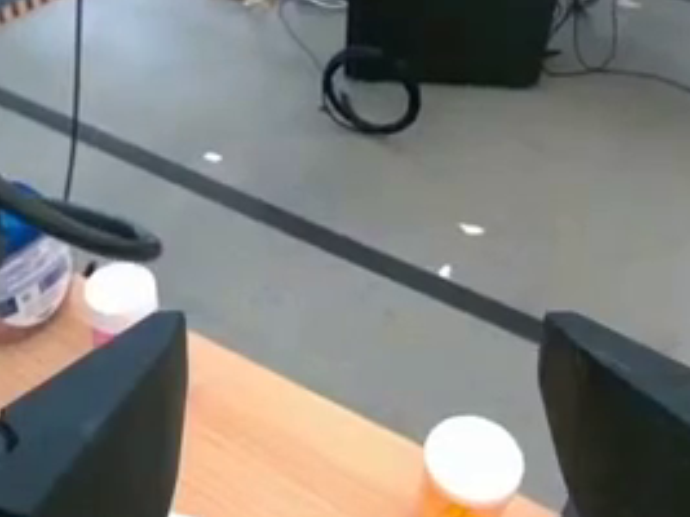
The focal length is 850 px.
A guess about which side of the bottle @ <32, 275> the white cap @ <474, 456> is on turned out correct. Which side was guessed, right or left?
right
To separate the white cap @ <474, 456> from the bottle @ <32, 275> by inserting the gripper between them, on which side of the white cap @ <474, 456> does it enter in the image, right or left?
left
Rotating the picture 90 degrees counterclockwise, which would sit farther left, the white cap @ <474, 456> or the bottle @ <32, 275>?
the bottle
